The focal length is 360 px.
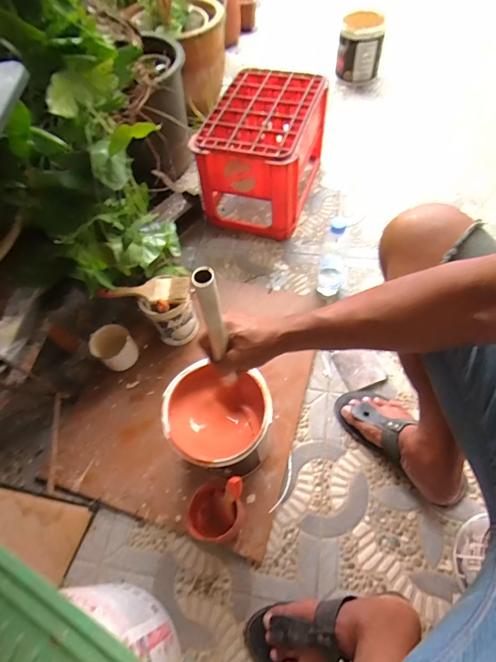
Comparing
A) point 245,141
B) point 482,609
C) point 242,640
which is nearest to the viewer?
point 482,609

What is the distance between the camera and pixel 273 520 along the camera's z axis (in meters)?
0.698

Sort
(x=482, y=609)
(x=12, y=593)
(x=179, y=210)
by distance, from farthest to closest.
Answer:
1. (x=179, y=210)
2. (x=482, y=609)
3. (x=12, y=593)

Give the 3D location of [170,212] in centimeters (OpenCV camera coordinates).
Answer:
(-21.9, -33.3, 102.2)

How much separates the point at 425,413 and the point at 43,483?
0.754 metres

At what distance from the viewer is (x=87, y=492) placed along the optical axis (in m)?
0.740

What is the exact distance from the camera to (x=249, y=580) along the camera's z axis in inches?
25.55

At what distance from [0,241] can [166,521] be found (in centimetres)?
61.2

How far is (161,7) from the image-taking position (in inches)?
43.13

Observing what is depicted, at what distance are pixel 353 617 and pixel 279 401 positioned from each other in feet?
1.261

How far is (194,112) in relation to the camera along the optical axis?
1.230 meters

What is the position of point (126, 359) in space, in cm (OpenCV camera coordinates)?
(-27.8, 6.4, 82.9)

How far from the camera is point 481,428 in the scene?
17.90 inches

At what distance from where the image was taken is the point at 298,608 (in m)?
0.592

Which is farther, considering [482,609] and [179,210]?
[179,210]

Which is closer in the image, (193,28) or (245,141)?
(245,141)

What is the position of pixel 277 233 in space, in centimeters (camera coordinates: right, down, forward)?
(8.4, -27.5, 103.0)

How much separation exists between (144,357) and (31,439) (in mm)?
300

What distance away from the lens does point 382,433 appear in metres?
0.697

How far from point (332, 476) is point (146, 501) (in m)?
0.372

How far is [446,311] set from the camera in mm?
373

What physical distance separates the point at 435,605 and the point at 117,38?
1.307m
